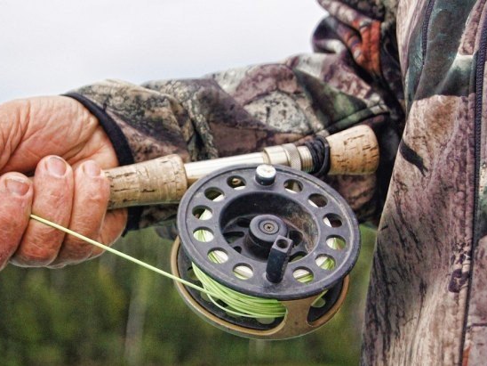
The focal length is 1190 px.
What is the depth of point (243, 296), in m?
0.580
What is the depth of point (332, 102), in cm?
70.9
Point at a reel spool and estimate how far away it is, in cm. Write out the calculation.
Location: (265, 248)
Opposite edges: (178, 225), (348, 272)
Span in the image = √((348 − 178)² + (272 − 225)²) = 176 px
True span ≈ 9.0 cm
Depth = focal length × true span / span in the image = 1190 × 9.0 / 176 = 60.9 cm
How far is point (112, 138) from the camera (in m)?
0.695
